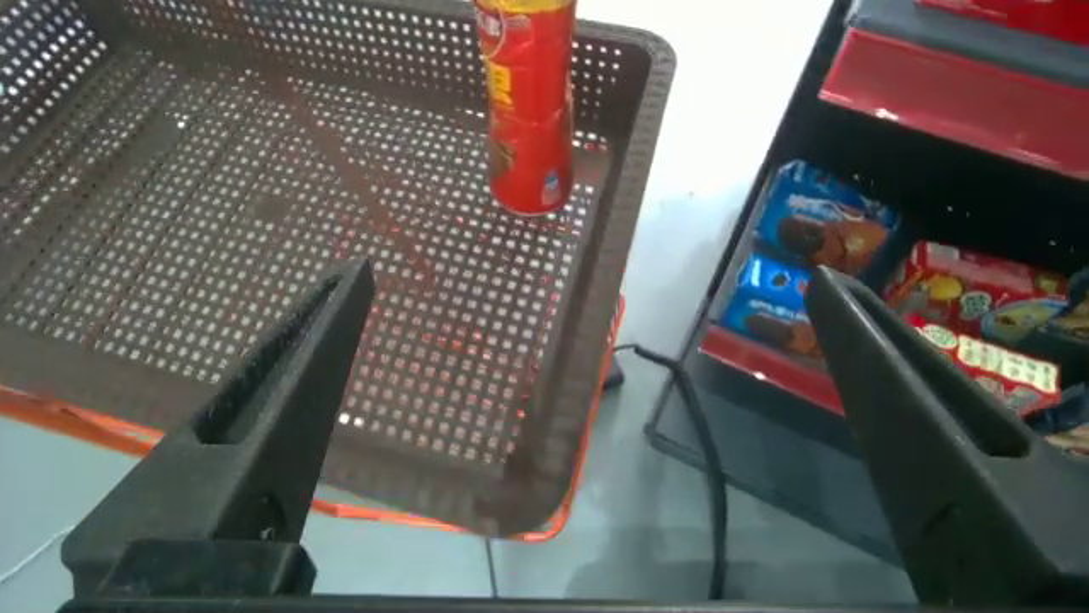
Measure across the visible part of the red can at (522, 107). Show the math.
Physical size ≈ 4.8 cm
Opposite edges: (489, 107), (570, 107)
Size in the image = 570 - 489 = 81 px
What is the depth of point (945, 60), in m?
0.309
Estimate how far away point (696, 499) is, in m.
1.078
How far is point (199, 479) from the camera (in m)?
0.074
